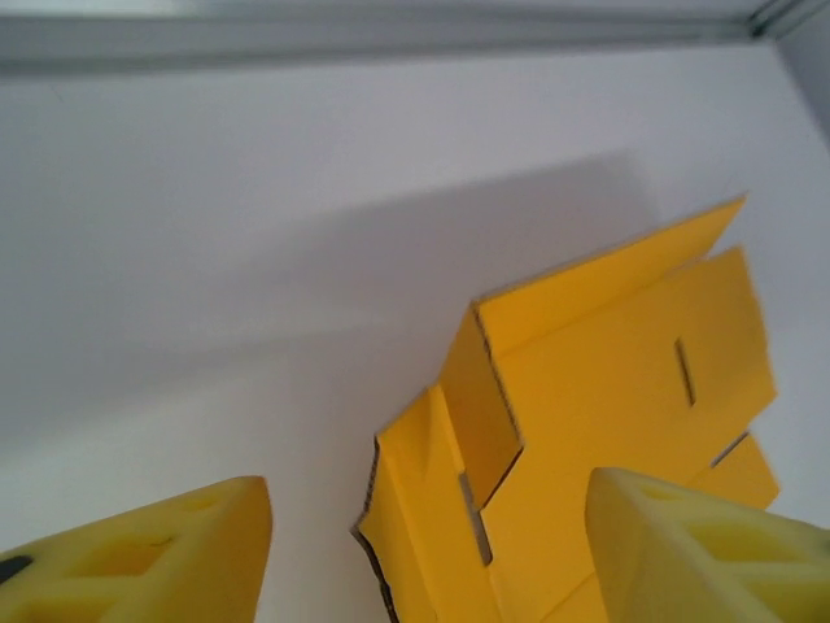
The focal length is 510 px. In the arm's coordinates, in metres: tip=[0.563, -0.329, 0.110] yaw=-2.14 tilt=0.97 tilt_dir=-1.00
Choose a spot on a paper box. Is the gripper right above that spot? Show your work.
Paper box: at (476, 502)
Going straight down, the gripper lands at: (282, 507)
Gap right in the image ≈ 0.069 m
Gap up in the image ≈ 0.003 m
Image right, in the arm's axes = (cos(yaw), sin(yaw)) = (cos(-2.14), sin(-2.14)) = (-0.539, -0.842)
Image up, in the arm's axes = (-sin(yaw), cos(yaw)) = (0.842, -0.539)
Move = gap right · image right + gap up · image up = 0.069 · (-0.539, -0.842) + 0.003 · (0.842, -0.539) = (-0.035, -0.060) m
New position = tip + move = (0.563, -0.329) + (-0.035, -0.060) = (0.528, -0.389) m
Length of the move = √((-0.035)² + (-0.060)²) = 0.069 m
Lined up (within 0.02 m)? 0.069 ≥ 0.02, so no
